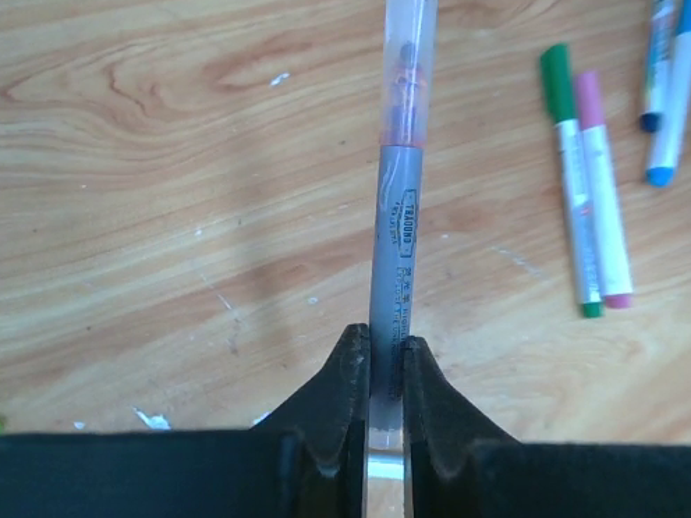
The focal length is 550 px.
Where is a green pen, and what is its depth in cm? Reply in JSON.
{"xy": [555, 59], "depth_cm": 27.6}
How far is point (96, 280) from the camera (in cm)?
22.0
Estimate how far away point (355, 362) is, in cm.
11.9
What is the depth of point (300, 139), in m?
0.25
